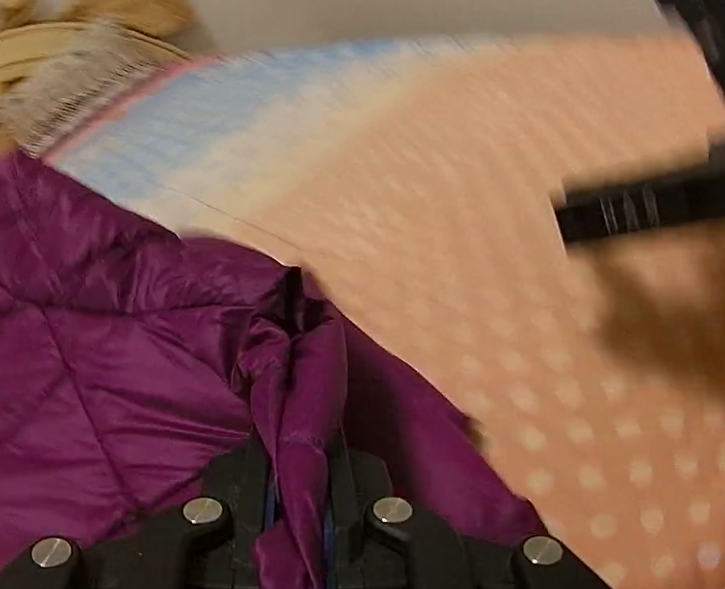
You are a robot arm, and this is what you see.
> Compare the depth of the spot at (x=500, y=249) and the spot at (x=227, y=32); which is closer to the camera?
the spot at (x=500, y=249)
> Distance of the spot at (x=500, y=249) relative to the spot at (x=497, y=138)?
12.0 cm
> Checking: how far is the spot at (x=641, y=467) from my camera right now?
13.6 cm
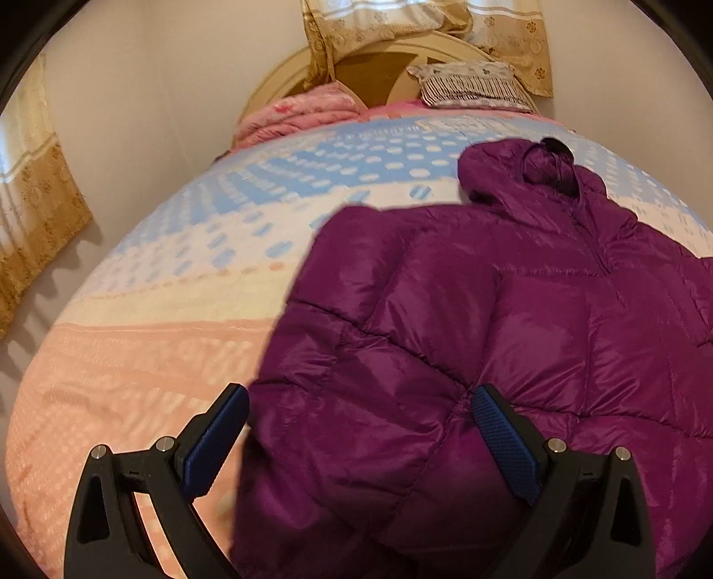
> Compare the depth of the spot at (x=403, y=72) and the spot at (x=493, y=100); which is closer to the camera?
the spot at (x=493, y=100)
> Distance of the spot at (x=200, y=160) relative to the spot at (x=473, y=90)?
178.2 cm
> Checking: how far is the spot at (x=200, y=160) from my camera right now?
152.6 cm
